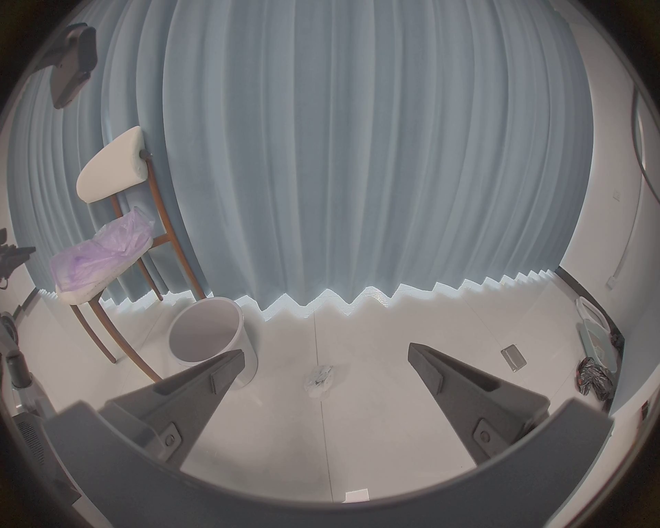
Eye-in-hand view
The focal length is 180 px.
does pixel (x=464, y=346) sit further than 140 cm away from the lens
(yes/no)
no

